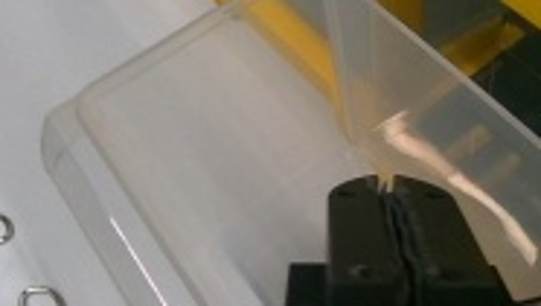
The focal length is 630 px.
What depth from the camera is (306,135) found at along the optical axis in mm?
200

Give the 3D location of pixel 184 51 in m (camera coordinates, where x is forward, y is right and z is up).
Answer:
(0.149, -0.019, 0.023)

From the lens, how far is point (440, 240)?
0.086 metres

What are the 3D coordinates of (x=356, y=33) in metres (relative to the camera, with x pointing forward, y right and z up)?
(0.163, 0.022, 0.031)

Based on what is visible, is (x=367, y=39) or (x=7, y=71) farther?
(x=7, y=71)

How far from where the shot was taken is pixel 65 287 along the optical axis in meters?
0.235

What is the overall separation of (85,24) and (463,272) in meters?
0.271

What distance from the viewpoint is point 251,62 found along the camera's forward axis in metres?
0.164

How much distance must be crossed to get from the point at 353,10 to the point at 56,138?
75mm

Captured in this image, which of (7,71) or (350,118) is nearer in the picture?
(350,118)

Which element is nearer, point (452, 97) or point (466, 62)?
point (452, 97)

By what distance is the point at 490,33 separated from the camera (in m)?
0.223

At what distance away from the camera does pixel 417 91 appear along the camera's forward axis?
0.511ft

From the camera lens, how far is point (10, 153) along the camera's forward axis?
275mm

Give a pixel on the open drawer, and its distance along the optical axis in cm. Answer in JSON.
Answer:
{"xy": [289, 167], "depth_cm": 20.7}

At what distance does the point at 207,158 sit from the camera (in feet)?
0.584

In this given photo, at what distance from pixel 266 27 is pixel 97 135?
4.9 centimetres

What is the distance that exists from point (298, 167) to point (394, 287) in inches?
5.28
